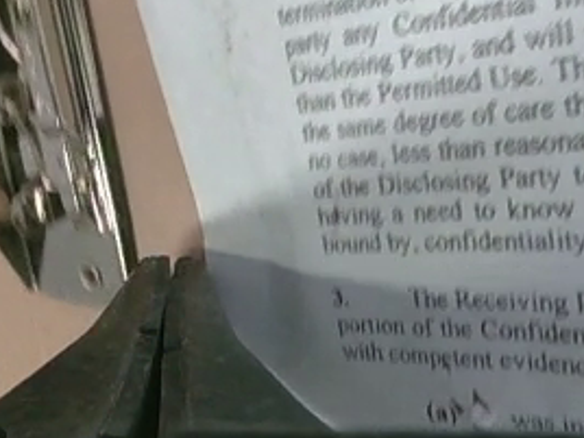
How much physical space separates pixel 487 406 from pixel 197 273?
4.7cm

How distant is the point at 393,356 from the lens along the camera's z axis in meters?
0.133

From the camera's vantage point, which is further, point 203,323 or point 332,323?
point 332,323

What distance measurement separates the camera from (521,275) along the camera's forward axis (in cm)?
11.7

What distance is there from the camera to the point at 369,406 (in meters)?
0.138

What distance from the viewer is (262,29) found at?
126mm

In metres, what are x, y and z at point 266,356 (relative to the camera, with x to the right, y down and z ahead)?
(-0.004, 0.023, 0.146)

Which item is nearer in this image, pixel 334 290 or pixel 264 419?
pixel 264 419

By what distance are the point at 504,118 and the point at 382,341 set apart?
40 millimetres

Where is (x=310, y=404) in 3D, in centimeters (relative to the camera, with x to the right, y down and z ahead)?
(0.3, 3.0, 14.4)

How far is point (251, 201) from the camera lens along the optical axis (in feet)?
0.451

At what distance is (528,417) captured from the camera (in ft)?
0.405

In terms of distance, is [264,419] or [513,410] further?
[513,410]

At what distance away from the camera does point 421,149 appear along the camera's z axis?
0.390 ft

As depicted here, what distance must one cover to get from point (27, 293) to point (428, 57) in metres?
0.105

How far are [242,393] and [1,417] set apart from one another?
0.079 ft

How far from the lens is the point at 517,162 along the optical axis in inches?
4.42

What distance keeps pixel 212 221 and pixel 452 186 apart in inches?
1.71

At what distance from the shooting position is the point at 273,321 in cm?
14.3

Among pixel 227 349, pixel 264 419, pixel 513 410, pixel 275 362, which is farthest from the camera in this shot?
pixel 275 362

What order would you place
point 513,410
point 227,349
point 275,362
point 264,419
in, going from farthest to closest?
1. point 275,362
2. point 513,410
3. point 227,349
4. point 264,419

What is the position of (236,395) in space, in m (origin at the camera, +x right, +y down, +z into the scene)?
(-0.006, 0.018, 0.088)
